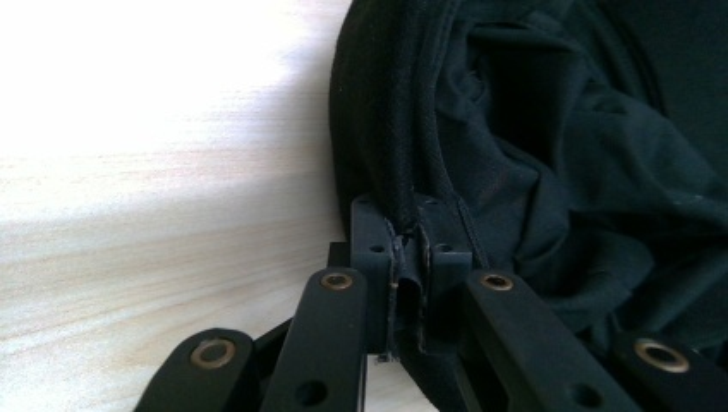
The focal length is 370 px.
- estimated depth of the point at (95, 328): 0.12 m
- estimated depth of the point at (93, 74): 0.13 m
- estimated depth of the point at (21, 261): 0.11 m
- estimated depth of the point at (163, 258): 0.13 m
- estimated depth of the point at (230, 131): 0.15 m
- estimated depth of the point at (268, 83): 0.15 m
